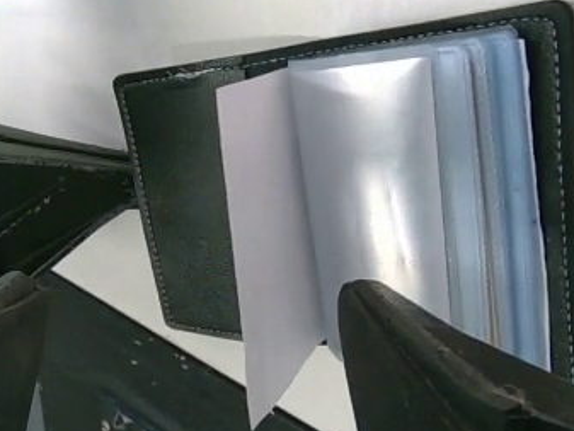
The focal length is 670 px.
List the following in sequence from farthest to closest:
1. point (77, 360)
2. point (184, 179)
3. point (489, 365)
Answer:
point (77, 360) > point (184, 179) > point (489, 365)

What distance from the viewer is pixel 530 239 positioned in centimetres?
17.2

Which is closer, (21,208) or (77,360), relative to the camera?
(21,208)

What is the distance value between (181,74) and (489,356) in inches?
6.13

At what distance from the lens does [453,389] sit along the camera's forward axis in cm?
8.6

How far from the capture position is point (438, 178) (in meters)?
0.18

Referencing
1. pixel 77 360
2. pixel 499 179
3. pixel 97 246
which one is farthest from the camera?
pixel 77 360

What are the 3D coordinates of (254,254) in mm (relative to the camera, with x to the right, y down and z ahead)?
(-9, 11, 192)

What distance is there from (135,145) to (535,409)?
189mm

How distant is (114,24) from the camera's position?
0.901 feet

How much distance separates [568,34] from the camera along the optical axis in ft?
0.51

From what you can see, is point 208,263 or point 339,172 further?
point 208,263

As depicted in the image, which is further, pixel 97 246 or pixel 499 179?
pixel 97 246

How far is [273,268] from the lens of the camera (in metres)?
0.20

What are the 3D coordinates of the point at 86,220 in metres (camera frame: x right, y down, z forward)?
(-0.080, 0.002, 0.258)

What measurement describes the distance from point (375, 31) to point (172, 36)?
0.301ft

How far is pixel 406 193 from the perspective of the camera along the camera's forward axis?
186mm

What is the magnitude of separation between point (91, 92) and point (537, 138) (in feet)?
0.67

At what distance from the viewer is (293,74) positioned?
0.20 metres

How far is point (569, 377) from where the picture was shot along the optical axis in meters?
0.18

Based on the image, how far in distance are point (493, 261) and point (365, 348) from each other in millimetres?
62

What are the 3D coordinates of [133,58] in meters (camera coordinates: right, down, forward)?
(-0.064, -0.066, 0.272)

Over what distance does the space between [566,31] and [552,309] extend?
0.224 feet
